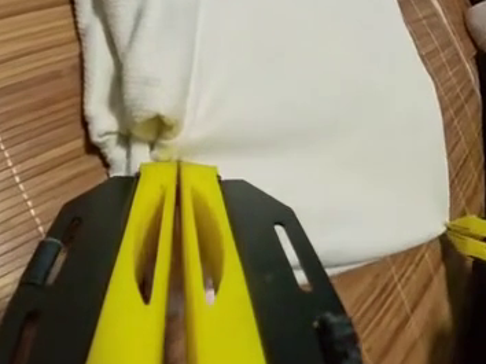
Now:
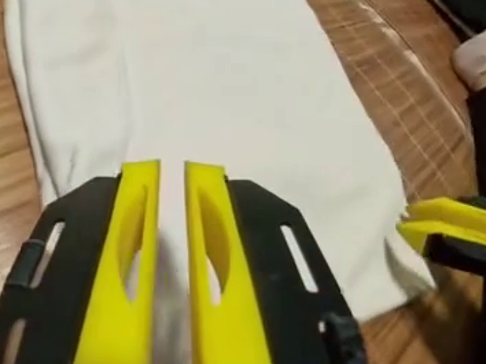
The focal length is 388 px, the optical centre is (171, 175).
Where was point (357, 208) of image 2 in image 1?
[406, 135]
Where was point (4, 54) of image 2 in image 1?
out of view
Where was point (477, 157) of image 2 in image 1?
[483, 114]
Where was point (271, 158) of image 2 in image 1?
[330, 65]
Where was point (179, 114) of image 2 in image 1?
out of view
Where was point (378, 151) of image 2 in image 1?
[421, 82]
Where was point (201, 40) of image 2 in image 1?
out of view
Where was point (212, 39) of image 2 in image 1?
out of view
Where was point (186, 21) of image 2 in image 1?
out of view
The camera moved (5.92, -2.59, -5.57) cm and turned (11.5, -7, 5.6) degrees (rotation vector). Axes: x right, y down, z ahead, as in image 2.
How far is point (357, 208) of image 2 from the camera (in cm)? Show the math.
Same point in image 1: (406, 135)
Lens distortion: too large to triangulate
Depth ≈ 31.0 cm
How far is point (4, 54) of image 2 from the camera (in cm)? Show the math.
Same point in image 1: out of view, so can't triangulate
Depth ≈ 30.2 cm
